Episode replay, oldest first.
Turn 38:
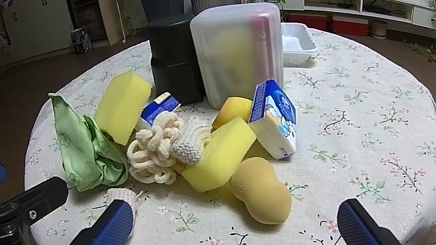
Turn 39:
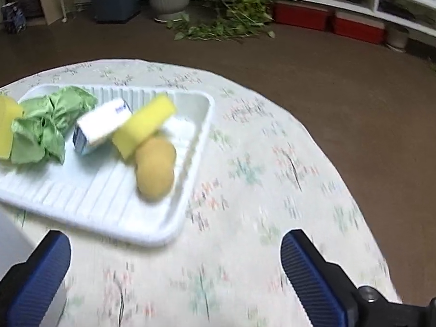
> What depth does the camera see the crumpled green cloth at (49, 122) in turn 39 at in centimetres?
29.5
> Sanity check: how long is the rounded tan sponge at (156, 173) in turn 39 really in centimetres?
6.2
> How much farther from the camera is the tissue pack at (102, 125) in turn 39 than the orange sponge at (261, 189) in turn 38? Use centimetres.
8.3
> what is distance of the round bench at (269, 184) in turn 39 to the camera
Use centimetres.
26.9
